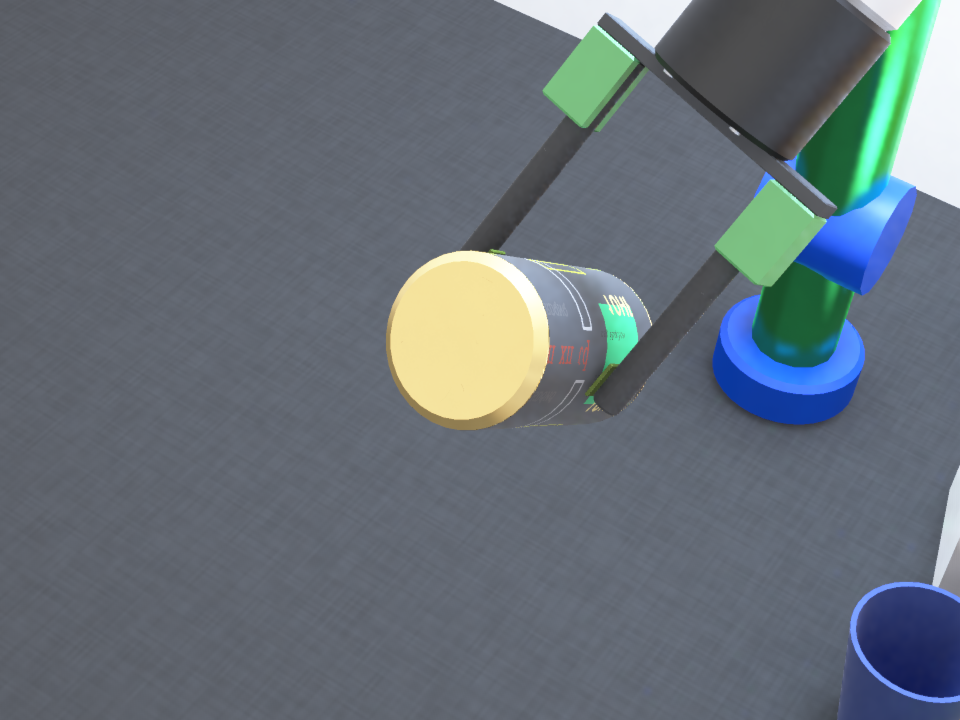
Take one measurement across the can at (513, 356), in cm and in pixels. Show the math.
Actual size ≈ 6.5 cm
Opposite edges: (503, 428), (529, 259)
Apparent size = √((529 − 503)² + (428 − 259)²) = 171 px
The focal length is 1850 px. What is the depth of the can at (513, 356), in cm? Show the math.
Distance = focal length × actual size ÷ apparent size = 1850 × 6.5 ÷ 171 = 70.3 cm
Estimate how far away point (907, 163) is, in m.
1.714
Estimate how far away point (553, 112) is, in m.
1.379
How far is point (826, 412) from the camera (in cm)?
116.3
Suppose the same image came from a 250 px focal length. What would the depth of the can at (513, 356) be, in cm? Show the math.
Distance = focal length × actual size ÷ apparent size = 250 × 6.5 ÷ 171 = 9.5 cm
